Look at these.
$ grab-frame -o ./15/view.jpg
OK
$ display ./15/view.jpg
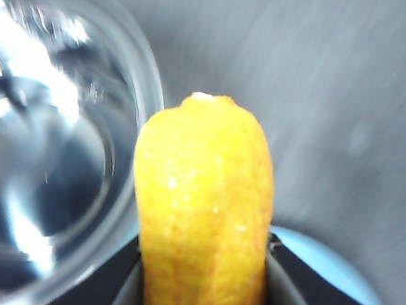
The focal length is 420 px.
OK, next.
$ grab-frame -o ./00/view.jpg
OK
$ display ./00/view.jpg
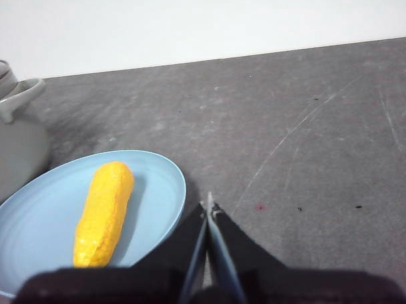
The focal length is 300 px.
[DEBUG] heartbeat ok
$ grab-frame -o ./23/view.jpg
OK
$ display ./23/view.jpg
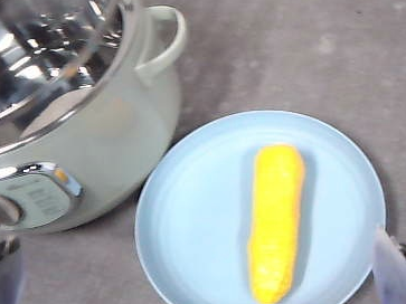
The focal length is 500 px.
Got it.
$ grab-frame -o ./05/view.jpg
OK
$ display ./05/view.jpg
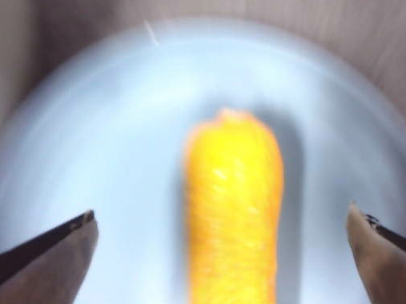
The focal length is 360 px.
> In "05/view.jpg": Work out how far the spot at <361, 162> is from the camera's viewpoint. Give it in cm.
approx. 15.0 cm
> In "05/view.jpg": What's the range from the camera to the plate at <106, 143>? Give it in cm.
approx. 18.2 cm
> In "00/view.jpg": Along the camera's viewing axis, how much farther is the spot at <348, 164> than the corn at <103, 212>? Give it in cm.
approx. 5.6 cm
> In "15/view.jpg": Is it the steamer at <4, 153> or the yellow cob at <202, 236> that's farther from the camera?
the steamer
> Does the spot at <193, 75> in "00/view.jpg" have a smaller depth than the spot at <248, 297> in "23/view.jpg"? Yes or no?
no
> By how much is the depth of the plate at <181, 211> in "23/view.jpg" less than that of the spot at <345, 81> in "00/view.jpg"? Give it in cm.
6.9 cm
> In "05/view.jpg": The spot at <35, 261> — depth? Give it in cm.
approx. 9.3 cm
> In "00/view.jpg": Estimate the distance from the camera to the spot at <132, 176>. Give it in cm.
approx. 33.3 cm
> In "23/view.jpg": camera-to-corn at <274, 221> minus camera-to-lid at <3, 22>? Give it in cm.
approx. -12.0 cm
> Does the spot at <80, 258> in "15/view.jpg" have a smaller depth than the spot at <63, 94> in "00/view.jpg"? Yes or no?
yes
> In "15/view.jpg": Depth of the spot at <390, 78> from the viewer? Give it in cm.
approx. 38.9 cm
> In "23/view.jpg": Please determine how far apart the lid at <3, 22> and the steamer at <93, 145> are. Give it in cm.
approx. 20.1 cm
